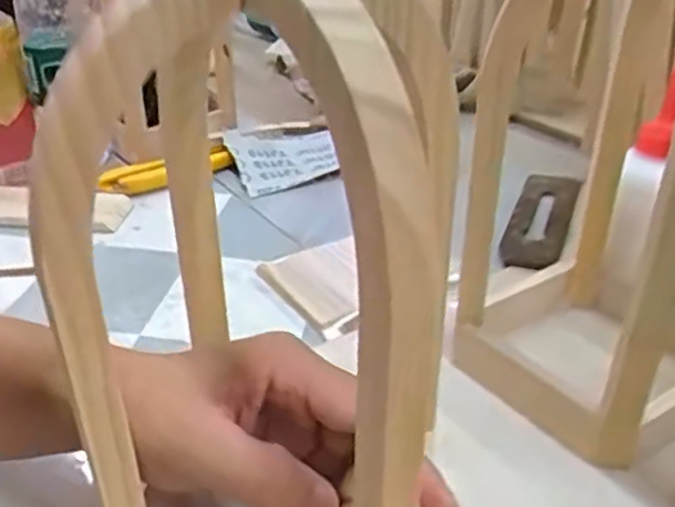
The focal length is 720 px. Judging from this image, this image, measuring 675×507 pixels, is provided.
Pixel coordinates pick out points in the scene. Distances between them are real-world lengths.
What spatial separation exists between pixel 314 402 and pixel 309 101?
0.64 meters

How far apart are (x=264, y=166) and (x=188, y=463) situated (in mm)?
455

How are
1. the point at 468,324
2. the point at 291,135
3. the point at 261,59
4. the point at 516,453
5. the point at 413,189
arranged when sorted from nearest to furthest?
the point at 413,189
the point at 516,453
the point at 468,324
the point at 291,135
the point at 261,59

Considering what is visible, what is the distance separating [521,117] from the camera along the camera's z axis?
0.78 metres

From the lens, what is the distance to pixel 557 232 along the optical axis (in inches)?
22.82

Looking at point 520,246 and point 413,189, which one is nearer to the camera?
point 413,189

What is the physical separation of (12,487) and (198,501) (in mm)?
104

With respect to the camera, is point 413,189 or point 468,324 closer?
point 413,189

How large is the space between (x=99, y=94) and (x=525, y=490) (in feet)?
0.90

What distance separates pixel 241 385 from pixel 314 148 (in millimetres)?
463

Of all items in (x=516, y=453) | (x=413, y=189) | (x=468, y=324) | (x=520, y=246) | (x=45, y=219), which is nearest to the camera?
(x=413, y=189)

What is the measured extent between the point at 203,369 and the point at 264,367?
2.5 cm

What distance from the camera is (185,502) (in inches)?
13.48

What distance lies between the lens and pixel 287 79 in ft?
3.07

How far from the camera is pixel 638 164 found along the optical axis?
0.46 metres

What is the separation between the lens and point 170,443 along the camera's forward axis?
25.6 cm

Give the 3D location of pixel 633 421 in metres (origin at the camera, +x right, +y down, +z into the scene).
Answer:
(0.138, 0.080, 0.351)

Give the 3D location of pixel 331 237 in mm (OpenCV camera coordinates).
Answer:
(-7, -11, 557)

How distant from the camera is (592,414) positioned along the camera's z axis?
36.6 cm

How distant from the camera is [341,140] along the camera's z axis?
0.18 metres

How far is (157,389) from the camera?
275 millimetres

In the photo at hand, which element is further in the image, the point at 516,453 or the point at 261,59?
the point at 261,59

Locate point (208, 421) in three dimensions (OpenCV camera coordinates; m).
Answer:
(-0.049, 0.063, 0.263)
